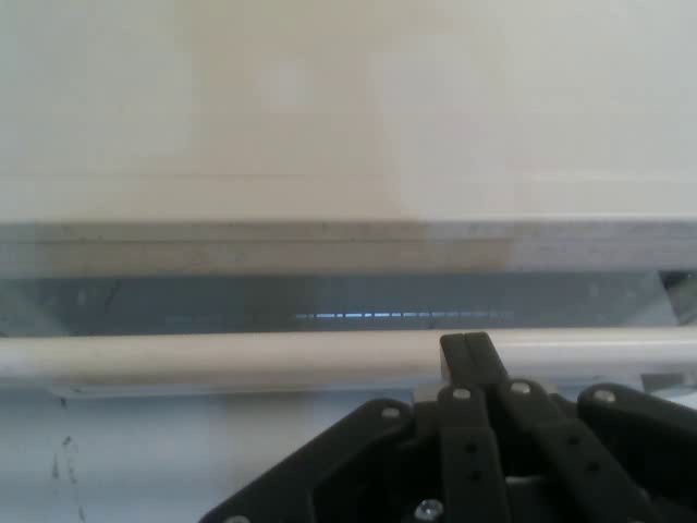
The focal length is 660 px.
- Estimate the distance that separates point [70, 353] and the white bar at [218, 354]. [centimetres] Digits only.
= 5.6
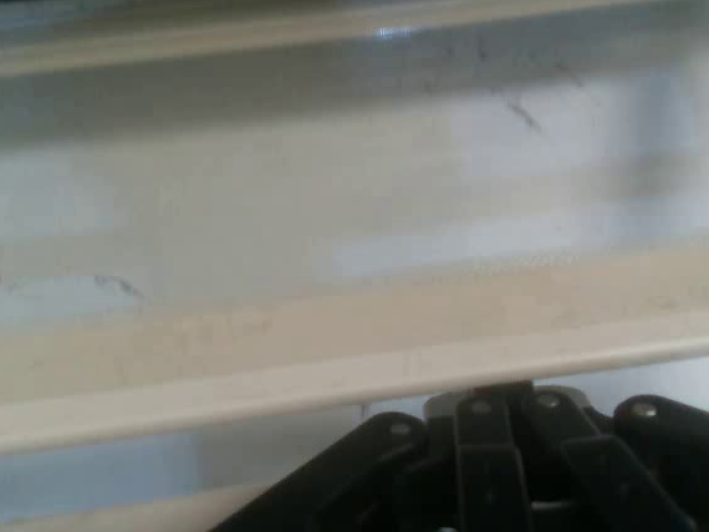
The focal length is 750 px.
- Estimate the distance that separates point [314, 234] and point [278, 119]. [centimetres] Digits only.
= 6.0
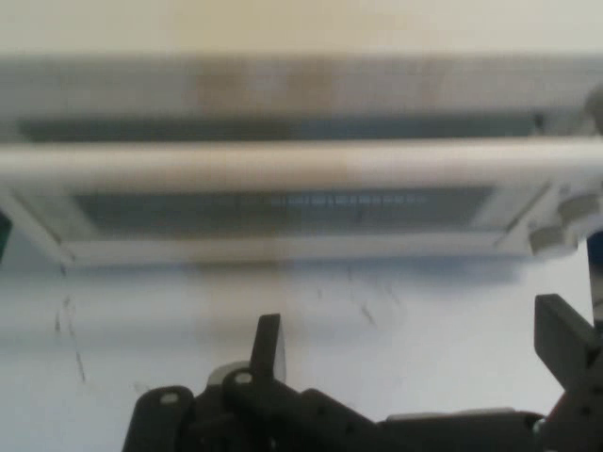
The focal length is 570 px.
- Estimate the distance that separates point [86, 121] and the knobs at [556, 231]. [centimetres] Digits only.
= 37.8
